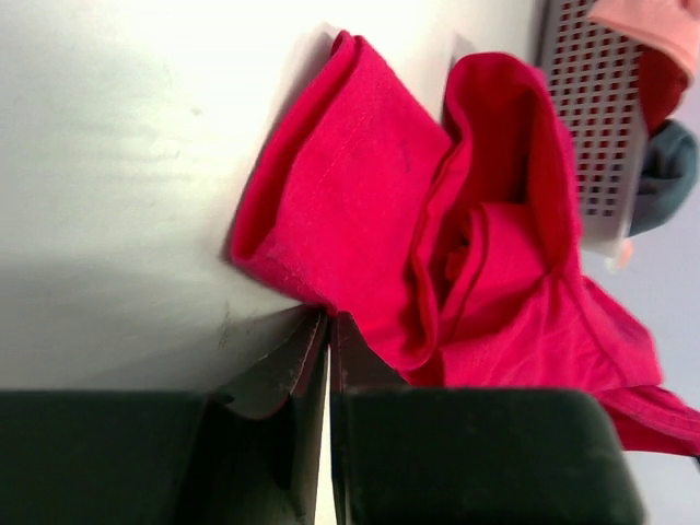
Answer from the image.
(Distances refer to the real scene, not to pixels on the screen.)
distance from the point at (491, 27) to the point at (430, 373)? Reply in plain English. Answer: That's roughly 0.235 m.
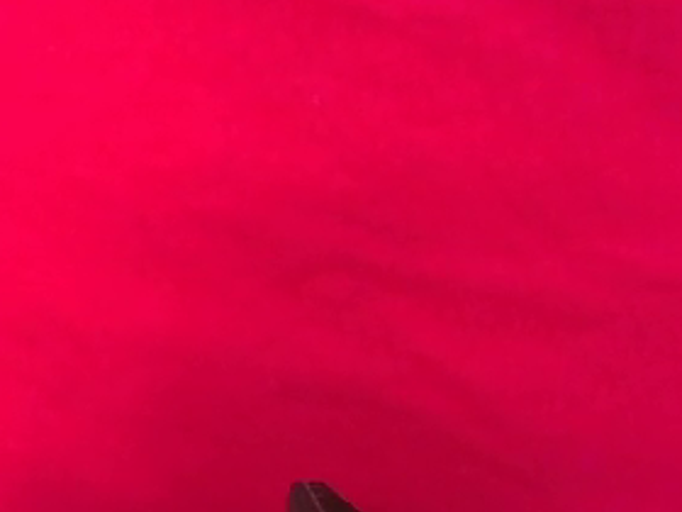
distance from the point at (373, 88) to the point at (544, 415)? Reply in plain English. Answer: That's roughly 0.080 m.
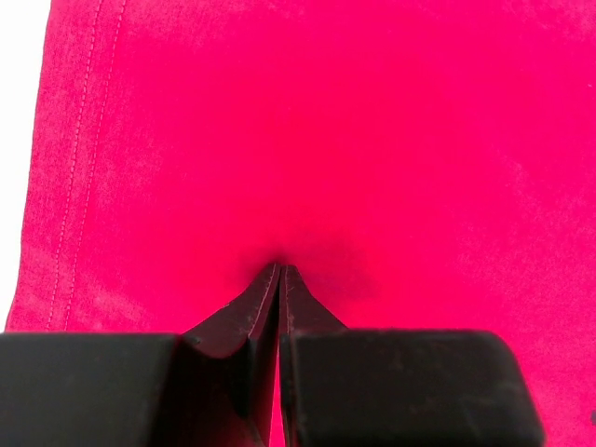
distance from the point at (142, 236) to the point at (192, 252)? Reply in plain English. Answer: That's roughly 0.021 m.
